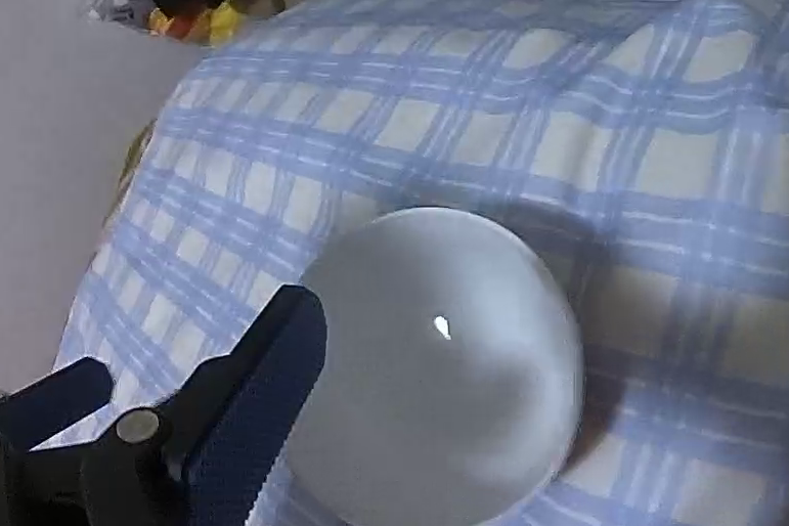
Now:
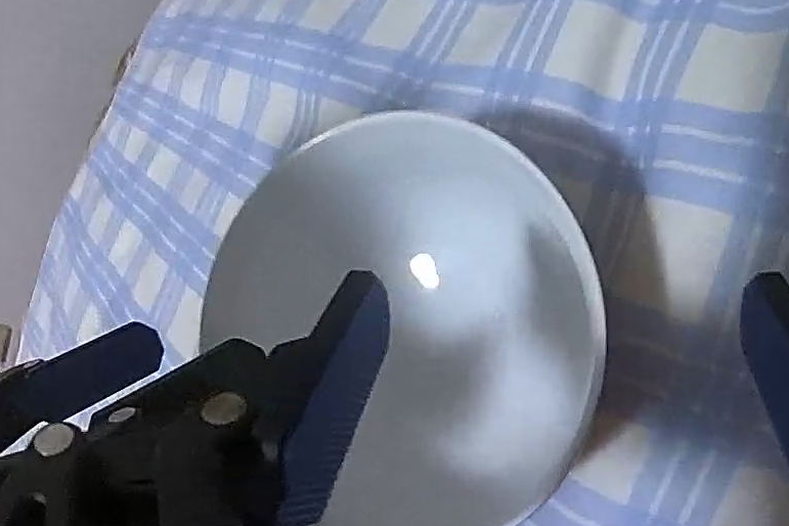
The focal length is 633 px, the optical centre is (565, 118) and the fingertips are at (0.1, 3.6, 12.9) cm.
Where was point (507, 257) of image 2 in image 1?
[508, 316]
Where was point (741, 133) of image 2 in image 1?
[684, 215]
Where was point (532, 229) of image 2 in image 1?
[527, 294]
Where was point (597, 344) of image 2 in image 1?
[577, 379]
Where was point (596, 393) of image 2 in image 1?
[577, 415]
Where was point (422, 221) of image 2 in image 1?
[444, 291]
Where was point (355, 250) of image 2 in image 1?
[389, 315]
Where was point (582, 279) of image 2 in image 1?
[566, 330]
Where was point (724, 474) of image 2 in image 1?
[684, 473]
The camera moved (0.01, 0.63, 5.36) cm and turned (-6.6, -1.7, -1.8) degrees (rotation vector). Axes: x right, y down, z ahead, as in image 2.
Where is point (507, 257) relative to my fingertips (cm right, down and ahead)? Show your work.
In image 1: (508, 316)
Lens distortion: too large to triangulate
Depth ≈ 16.6 cm
Right of the camera = (x - centre x) · depth / focal length = (507 - 565) · 16.6 / 633 = -1.5 cm
Down from the camera = (y - centre y) · depth / focal length = (257 - 118) · 16.6 / 633 = 3.6 cm
Offset = (right, down, depth) - fingertips = (-1.5, 3.6, 16.6) - (0.1, 3.6, 12.9) = (-1.6, 0.0, 3.7) cm
Would the fingertips close on that exact spot? no
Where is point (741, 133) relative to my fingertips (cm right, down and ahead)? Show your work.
In image 1: (684, 215)
Lens distortion: small
Without the rotation = (684, 215) rotated by (6.6, 1.7, 1.8) degrees = (700, 146)
Parallax in x = 700 - 741 = -41 px
Pixels from centre = 700 - 565 = 135 px
Depth = (focal length · move right - pixels from centre · move ahead) / parallax = (633 · 0.01 - 135 · 5.36) / (-41) = (6.33 - 723.6) / (-41) = -717.27 / (-41) = 17.5 cm
Right of the camera = (x - centre x) · depth / focal length = (741 - 565) · 17.5 / 633 = 4.9 cm
Down from the camera = (y - centre y) · depth / focal length = (133 - 118) · 17.5 / 633 = 0.4 cm
Offset = (right, down, depth) - fingertips = (4.9, 0.4, 17.5) - (0.1, 3.6, 12.9) = (4.8, -3.2, 4.6) cm
Would the fingertips close on that exact spot? no
